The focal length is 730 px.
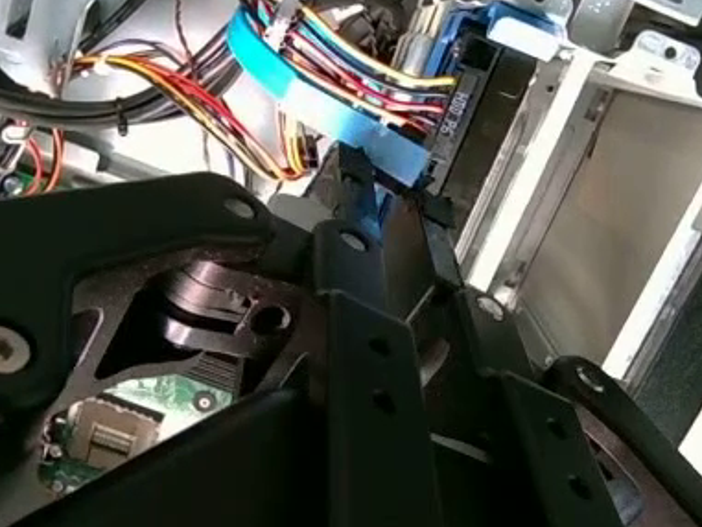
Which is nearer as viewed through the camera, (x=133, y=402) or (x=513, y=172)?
(x=513, y=172)

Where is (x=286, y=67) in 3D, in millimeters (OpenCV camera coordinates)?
(-16, -48, 178)

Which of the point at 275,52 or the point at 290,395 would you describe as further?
the point at 275,52

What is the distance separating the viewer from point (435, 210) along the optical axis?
161 mm

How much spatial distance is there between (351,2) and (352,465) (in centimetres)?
22.5

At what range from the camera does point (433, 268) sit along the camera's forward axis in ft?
0.456

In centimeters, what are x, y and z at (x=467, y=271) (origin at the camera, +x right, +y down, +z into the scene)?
(3.3, 0.2, 20.9)

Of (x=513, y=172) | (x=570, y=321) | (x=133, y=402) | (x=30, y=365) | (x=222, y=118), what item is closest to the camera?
(x=30, y=365)

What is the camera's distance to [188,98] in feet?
0.868

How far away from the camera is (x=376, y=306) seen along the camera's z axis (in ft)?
0.348

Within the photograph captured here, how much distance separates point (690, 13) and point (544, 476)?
13.2 centimetres

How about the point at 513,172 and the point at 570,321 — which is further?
the point at 570,321

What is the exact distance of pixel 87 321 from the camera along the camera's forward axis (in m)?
0.088

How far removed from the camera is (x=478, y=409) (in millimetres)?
106

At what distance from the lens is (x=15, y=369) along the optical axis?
6.6 centimetres

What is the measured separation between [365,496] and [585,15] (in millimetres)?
154

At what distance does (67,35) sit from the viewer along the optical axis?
27.9cm

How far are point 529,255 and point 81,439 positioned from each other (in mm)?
250

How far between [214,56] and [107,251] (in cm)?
21.0

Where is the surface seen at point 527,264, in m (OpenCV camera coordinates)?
(0.088, 0.000, 0.364)

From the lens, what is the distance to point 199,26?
1.076 feet

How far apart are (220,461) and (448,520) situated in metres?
0.028

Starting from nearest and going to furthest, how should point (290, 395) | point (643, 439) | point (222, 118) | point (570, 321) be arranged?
point (290, 395) < point (643, 439) < point (222, 118) < point (570, 321)
